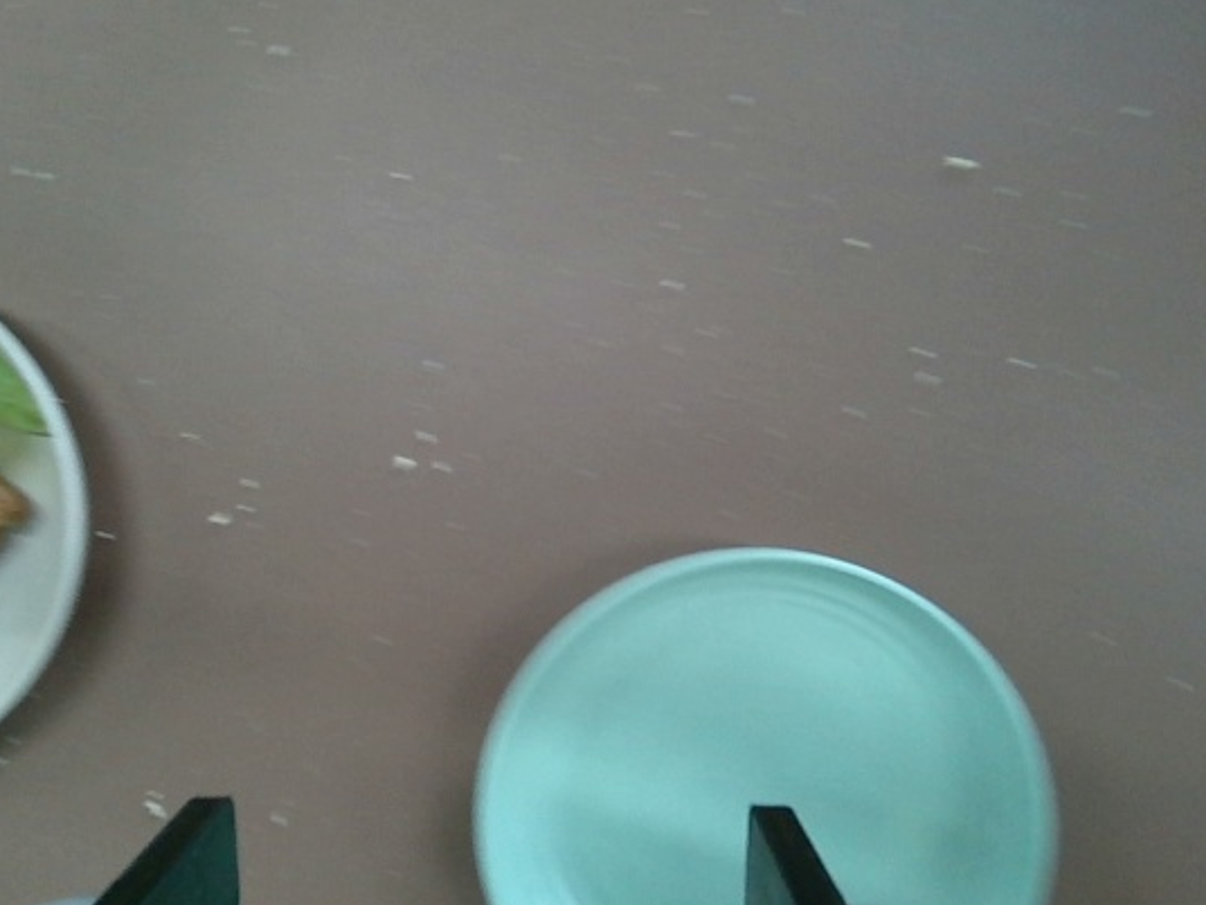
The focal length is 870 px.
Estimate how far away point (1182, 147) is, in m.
0.308
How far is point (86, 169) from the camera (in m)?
0.334
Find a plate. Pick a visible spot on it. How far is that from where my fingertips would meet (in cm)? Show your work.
Where the fingertips would meet: at (499, 823), depth ≈ 16.4 cm
Plate: at (727, 681), depth ≈ 32.1 cm
Ahead = object depth - fingertip depth = 32.1 - 16.4 = 15.7 cm
Right of the fingertips ≈ 7.4 cm
Down from the fingertips ≈ 0.5 cm
Straight-line distance = √(ahead² + right² + down²) = √(15.7² + 7.4² + 0.5²) = 17.4 cm
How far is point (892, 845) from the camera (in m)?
0.320
